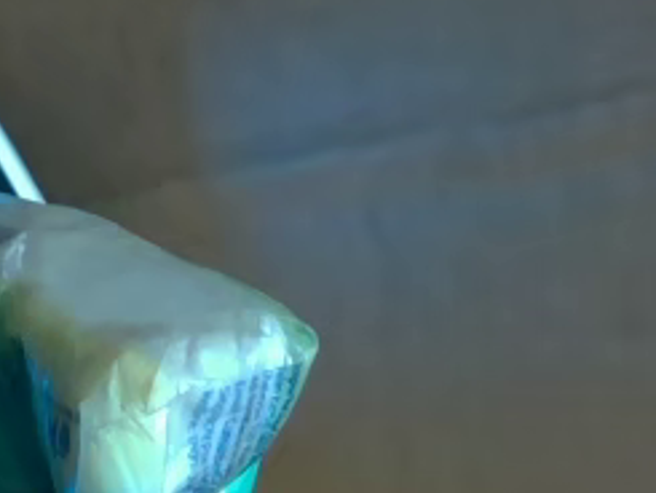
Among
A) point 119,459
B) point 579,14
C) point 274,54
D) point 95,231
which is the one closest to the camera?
point 119,459

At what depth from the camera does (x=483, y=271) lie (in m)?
0.197

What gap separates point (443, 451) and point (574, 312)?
0.153 feet

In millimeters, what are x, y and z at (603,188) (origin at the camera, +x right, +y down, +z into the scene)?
(53, -11, 184)

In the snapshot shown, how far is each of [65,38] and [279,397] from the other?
5.81 inches

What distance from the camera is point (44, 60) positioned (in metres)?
0.215

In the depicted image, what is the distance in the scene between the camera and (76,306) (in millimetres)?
87

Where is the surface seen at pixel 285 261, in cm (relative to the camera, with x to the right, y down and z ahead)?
(-1.1, 0.4, 21.1)

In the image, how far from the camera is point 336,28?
0.623 feet

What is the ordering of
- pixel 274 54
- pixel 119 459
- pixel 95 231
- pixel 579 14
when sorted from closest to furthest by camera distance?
pixel 119 459 < pixel 95 231 < pixel 579 14 < pixel 274 54

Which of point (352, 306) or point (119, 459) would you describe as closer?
point (119, 459)

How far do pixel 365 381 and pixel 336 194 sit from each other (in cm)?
4.7

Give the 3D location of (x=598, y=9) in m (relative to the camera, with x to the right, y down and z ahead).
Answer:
(0.049, -0.044, 0.174)

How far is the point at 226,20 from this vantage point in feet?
0.648

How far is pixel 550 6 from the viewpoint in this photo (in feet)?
0.579

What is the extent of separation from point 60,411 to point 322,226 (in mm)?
130

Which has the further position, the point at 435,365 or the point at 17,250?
the point at 435,365

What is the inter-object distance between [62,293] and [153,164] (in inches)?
5.09

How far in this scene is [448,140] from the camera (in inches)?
7.49

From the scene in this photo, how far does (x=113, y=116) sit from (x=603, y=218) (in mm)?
114

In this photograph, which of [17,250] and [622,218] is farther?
[622,218]

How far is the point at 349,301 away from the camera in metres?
0.209

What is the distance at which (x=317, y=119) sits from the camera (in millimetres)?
198
